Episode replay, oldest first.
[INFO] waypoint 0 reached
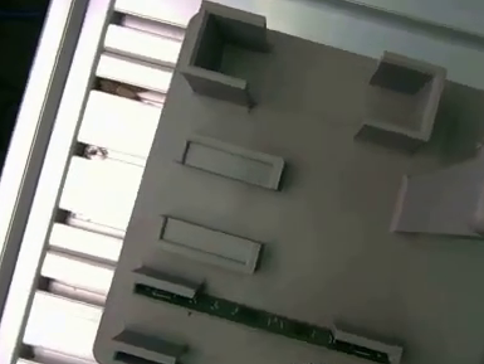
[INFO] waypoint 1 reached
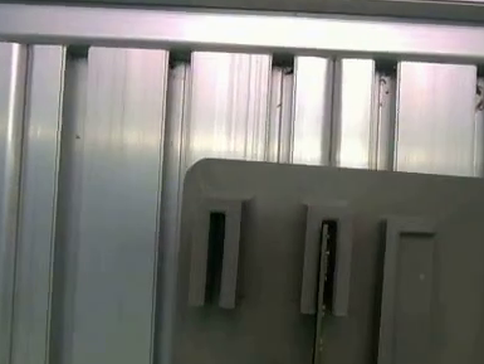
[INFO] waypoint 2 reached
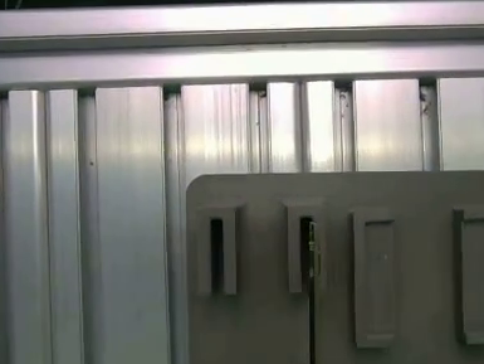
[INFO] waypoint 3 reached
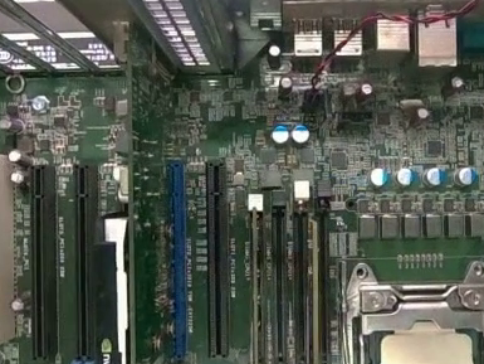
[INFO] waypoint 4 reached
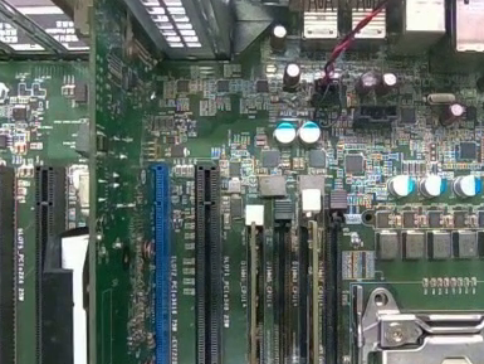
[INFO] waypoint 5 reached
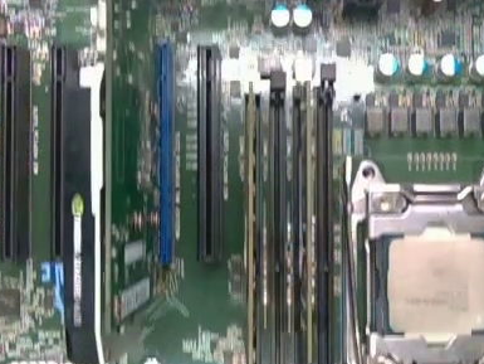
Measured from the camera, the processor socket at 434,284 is 200 mm away.
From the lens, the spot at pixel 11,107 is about 216 mm away.
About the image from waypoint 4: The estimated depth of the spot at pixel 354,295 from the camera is 192 mm.
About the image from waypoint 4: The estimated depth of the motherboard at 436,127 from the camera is 195 mm.
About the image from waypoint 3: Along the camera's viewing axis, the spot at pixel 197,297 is 237 mm out.
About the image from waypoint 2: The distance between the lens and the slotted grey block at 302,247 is 204 mm.
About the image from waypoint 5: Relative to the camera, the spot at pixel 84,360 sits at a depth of 148 mm.
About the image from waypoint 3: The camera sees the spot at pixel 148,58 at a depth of 191 mm.
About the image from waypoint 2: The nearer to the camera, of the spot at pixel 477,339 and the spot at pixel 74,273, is the spot at pixel 477,339.
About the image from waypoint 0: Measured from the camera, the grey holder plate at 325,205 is 275 mm away.
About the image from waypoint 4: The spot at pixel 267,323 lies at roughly 193 mm from the camera.
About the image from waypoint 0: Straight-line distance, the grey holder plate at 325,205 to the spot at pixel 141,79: 128 mm.
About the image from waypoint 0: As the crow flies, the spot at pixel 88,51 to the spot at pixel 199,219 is 119 mm.
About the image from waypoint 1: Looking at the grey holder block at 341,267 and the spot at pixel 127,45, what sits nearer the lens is the grey holder block at 341,267.
